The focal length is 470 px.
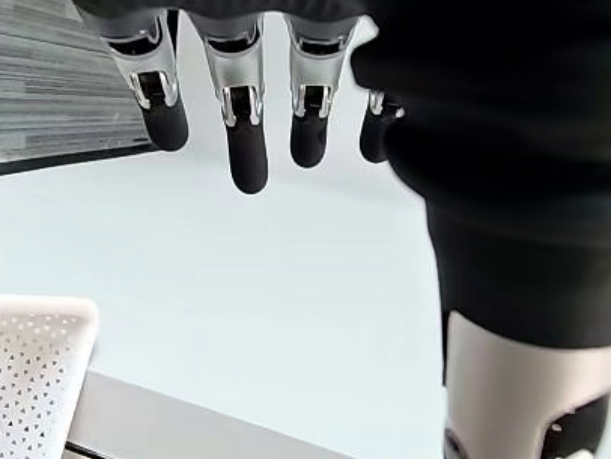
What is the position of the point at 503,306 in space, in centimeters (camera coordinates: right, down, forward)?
(3.0, 1.2, 7.2)

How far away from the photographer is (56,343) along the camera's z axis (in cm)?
41.8

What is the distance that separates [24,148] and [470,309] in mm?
1038

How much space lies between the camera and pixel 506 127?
0.060m

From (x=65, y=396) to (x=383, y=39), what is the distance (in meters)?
0.450

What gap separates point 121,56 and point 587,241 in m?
0.123

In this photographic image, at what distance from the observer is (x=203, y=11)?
0.096 metres

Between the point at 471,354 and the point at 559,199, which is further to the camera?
the point at 471,354

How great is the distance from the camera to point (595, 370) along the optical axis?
0.074 metres

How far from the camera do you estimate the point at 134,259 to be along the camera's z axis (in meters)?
0.640

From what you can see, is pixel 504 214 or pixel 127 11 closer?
pixel 504 214

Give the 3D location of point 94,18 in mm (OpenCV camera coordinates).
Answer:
(-47, -47, 105)

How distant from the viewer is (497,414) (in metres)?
0.082

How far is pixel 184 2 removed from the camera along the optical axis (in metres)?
0.091

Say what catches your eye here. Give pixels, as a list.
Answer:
- basket [8,392]

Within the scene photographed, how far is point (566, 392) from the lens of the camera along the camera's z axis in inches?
2.97

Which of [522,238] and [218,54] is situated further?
[218,54]

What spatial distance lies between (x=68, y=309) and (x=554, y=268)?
413mm
